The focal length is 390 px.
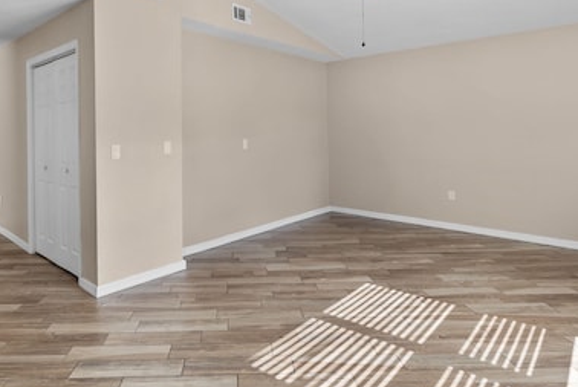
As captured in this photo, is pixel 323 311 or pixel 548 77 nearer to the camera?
pixel 323 311

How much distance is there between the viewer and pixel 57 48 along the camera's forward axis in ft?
10.6

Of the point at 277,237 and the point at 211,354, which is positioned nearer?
the point at 211,354

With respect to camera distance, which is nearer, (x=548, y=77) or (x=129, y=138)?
(x=129, y=138)

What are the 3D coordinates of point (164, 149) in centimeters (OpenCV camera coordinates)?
(-116, -42, 346)

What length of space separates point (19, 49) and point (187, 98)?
6.61 feet

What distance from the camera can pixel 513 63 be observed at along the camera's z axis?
192 inches

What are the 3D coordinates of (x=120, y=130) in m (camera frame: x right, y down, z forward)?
(-1.43, -0.53, 3.07)

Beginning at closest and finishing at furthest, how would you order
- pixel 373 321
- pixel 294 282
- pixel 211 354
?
pixel 211 354, pixel 373 321, pixel 294 282

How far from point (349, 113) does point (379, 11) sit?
1.89 m

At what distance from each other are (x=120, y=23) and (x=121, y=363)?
8.23 feet

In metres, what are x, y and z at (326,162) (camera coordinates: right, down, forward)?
(0.54, -0.53, 6.37)

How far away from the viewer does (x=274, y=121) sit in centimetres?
528

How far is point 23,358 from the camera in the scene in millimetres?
2191

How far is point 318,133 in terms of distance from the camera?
6.16 meters

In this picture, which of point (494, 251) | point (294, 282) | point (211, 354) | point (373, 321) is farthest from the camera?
point (494, 251)

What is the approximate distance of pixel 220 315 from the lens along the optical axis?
2.87 metres

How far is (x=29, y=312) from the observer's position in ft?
8.96

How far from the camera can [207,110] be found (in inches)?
169

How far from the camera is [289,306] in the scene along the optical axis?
3.08 m

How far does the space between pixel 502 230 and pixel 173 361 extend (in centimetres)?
436

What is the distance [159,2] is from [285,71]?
7.97 ft

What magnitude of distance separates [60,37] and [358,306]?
343 centimetres
